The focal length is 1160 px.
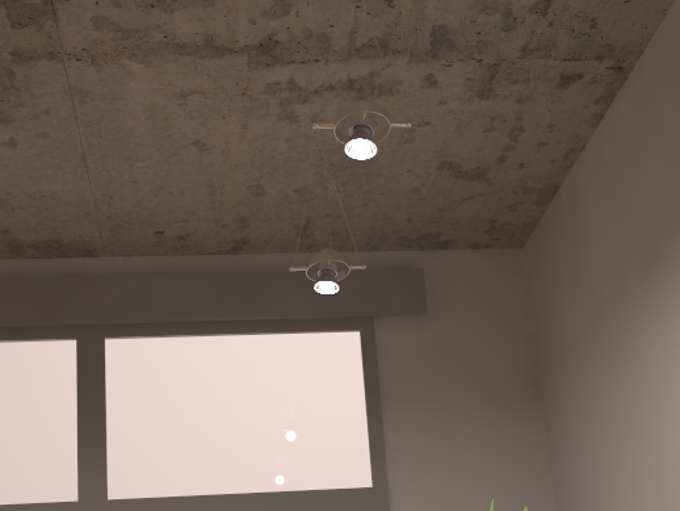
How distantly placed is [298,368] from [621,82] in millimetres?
1510

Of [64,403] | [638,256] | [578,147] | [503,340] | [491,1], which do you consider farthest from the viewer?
[503,340]

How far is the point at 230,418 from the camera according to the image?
4.07m

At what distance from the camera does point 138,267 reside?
14.0 feet

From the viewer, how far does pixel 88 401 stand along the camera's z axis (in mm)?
4030

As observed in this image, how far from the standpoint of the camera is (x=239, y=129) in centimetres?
352

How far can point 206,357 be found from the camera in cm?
415

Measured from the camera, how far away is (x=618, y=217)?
3466mm

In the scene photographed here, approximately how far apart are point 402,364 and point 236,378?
0.61 meters

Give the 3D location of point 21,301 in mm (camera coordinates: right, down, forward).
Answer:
(-1125, 164, 4116)

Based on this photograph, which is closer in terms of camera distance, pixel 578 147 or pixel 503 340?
pixel 578 147

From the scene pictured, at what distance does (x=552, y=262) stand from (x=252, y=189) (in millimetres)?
1086

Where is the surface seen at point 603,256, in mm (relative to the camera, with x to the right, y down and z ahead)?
(811, 6, 3598)

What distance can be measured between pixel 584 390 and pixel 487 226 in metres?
0.79

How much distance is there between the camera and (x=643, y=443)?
3255 mm

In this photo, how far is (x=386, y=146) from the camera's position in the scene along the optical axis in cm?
367

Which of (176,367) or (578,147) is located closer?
(578,147)

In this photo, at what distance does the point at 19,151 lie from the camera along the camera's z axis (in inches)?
139

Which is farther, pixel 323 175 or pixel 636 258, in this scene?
pixel 323 175

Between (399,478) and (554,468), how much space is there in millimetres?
557

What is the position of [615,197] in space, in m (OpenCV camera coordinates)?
(0.82, -0.17, 3.50)

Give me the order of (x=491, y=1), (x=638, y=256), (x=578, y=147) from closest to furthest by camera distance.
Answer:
(x=491, y=1) → (x=638, y=256) → (x=578, y=147)

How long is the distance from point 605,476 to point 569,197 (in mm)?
951
